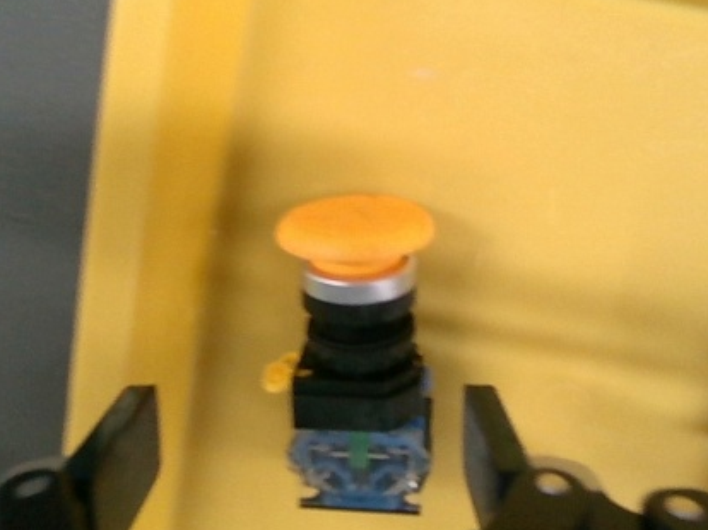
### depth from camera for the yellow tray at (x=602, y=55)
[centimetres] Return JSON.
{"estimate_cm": 16.7}

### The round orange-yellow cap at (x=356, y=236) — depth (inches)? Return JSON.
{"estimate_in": 6.1}

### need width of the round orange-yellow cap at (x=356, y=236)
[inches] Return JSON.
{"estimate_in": 1.5}

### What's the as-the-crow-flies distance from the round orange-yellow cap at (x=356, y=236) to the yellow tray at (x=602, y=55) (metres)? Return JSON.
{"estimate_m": 0.078}

